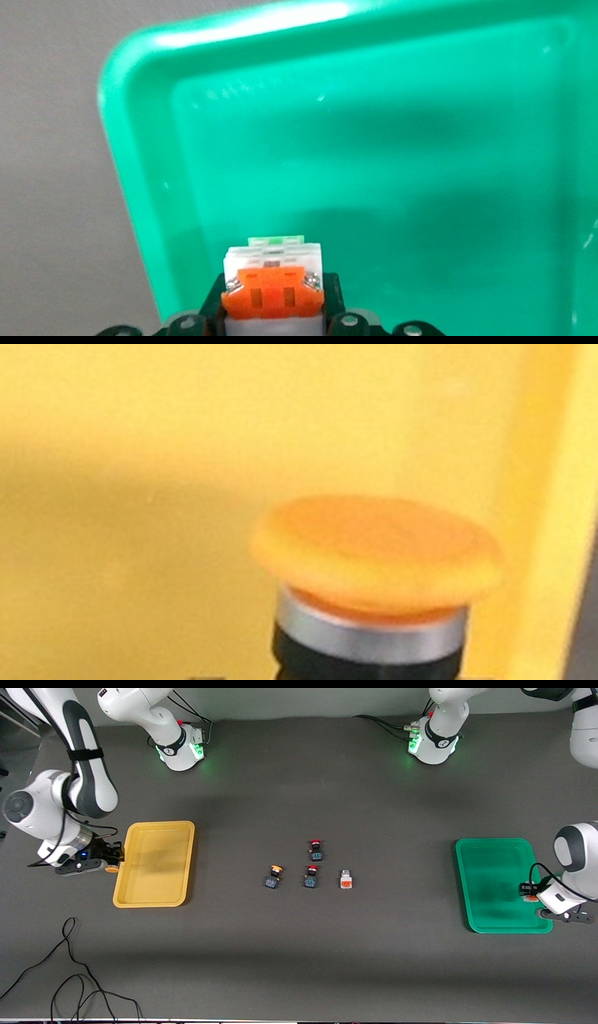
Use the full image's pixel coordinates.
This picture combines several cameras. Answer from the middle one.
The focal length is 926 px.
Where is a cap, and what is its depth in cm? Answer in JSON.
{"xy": [374, 552], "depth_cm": 12.8}
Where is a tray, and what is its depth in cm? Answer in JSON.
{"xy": [41, 371], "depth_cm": 26.8}
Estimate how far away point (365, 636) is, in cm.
12.5
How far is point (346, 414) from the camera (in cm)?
27.2
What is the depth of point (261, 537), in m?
0.134
